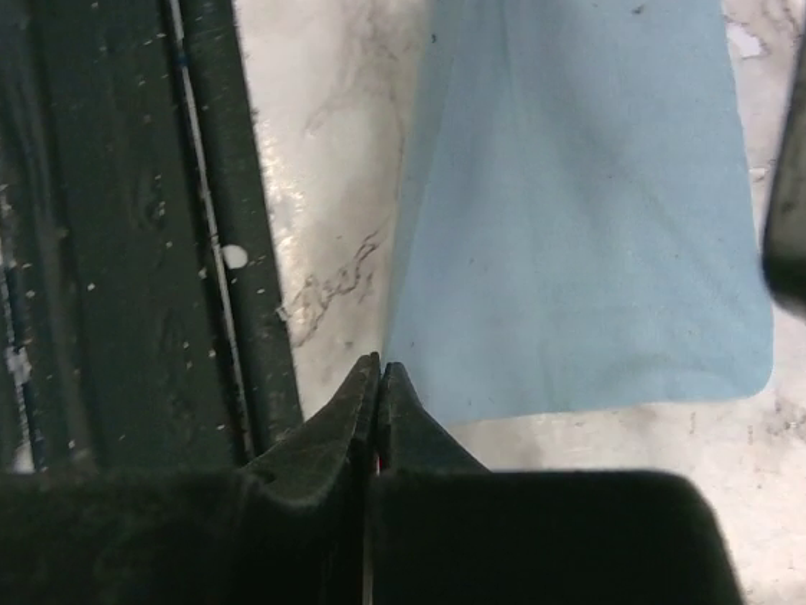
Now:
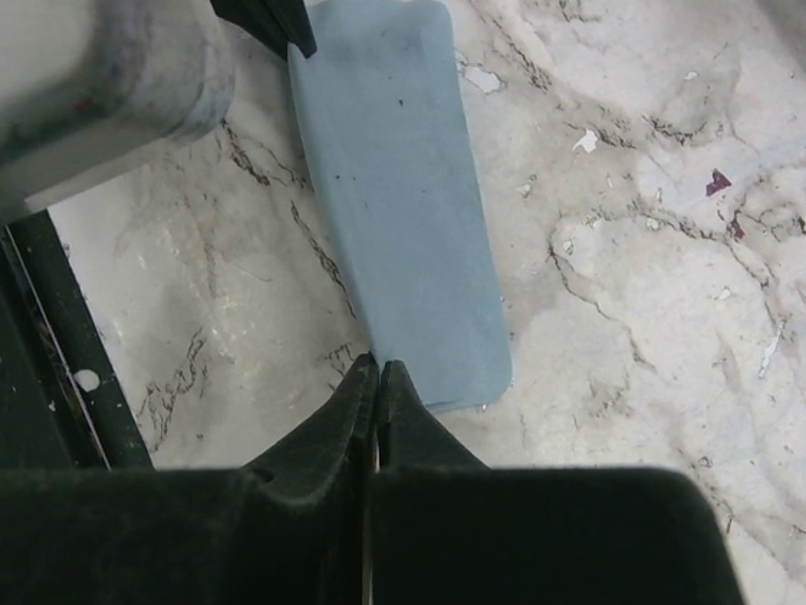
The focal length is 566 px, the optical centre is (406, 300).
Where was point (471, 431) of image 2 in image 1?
[636, 414]
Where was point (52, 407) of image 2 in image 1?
[202, 274]
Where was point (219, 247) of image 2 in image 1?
[415, 151]
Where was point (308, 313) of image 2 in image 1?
[493, 245]
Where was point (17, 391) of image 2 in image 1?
[172, 248]
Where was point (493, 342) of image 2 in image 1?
[688, 327]
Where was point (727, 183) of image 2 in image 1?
out of view
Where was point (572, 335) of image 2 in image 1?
[770, 342]
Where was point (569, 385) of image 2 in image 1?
[753, 394]
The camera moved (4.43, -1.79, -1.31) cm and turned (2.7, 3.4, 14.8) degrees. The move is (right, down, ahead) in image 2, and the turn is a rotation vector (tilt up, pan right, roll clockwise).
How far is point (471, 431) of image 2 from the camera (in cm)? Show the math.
Match in image 1: (636, 414)
Lens distortion: small
With the camera's turn undone = (636, 414) rotated by (-2.7, -3.4, -14.8) degrees = (624, 381)
Disparity in x = 624 − 471 = 153 px
Pixels from centre = 624 − 406 = 218 px
Depth = (focal length × move right − pixels from centre × move ahead) / disparity = (566 × 4.43 − 218 × (-1.31)) / 153 = (2507.38 − (-285.58)) / 153 = 2792.96 / 153 = 18.3 cm
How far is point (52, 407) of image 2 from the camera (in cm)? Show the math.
Match in image 1: (202, 274)
Lens distortion: small
With the camera's turn undone = (202, 274) rotated by (-2.7, -3.4, -14.8) degrees = (167, 359)
Disparity in x = 167 − 52 = 115 px
Pixels from centre = 167 − 406 = -239 px
Depth = (focal length × move right − pixels from centre × move ahead) / disparity = (566 × 4.43 − (-239) × (-1.31)) / 115 = (2507.38 − 313.09) / 115 = 2194.29 / 115 = 19.1 cm
